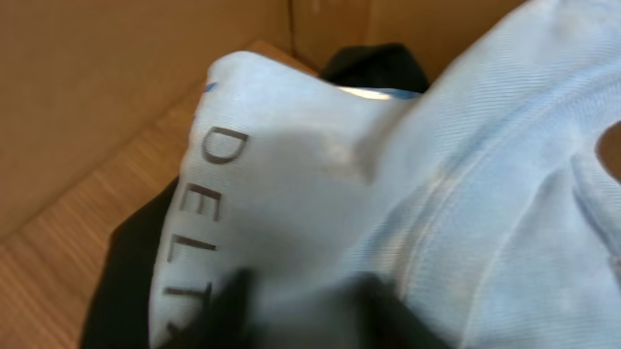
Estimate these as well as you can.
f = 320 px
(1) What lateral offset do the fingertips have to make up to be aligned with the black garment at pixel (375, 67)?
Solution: Approximately 3.3cm right.
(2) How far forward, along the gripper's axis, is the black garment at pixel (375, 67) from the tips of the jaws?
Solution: 9.7cm or so.
